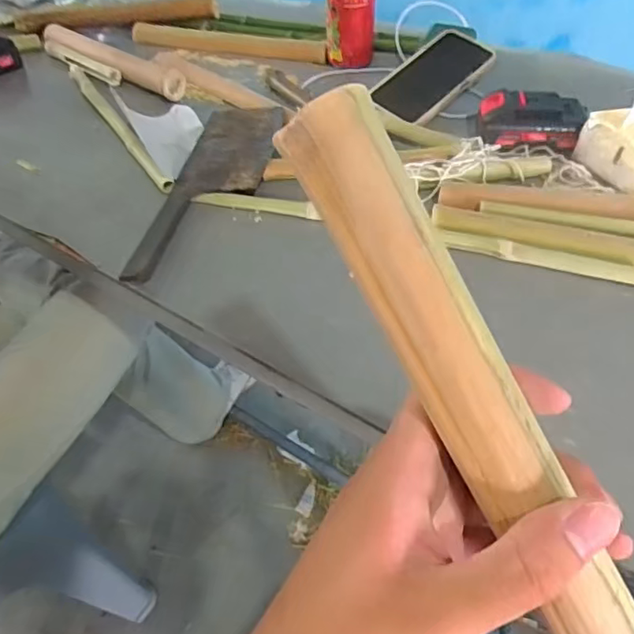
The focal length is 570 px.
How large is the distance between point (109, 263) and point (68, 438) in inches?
10.86

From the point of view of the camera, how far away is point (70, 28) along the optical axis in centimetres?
85.2

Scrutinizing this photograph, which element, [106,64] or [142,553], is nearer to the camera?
[106,64]

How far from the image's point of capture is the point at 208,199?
566 mm

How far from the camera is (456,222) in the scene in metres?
0.510

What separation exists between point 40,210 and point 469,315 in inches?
19.62

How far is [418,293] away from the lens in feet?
0.621

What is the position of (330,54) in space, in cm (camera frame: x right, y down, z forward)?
(1.8, -36.0, 78.1)

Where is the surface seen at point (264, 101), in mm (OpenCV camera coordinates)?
(-66, -271, 713)

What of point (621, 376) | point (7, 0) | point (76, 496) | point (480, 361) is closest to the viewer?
point (480, 361)

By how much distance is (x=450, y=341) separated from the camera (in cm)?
19.0

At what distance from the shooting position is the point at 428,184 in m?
0.562

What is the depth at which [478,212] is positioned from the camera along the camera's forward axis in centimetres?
52.2

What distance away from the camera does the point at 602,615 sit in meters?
0.193

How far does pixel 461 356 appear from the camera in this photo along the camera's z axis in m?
0.190

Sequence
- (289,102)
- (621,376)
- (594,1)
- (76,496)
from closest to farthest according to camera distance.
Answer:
(621,376) → (289,102) → (594,1) → (76,496)

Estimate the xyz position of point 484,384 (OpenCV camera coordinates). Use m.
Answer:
(0.056, 0.023, 0.190)

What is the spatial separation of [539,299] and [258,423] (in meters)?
0.954

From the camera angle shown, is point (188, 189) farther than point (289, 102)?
No

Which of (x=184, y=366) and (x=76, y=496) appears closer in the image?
(x=184, y=366)

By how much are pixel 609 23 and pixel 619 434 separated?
3.334ft

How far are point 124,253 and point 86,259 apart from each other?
0.120 feet

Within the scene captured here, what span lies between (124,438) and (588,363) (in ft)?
3.677
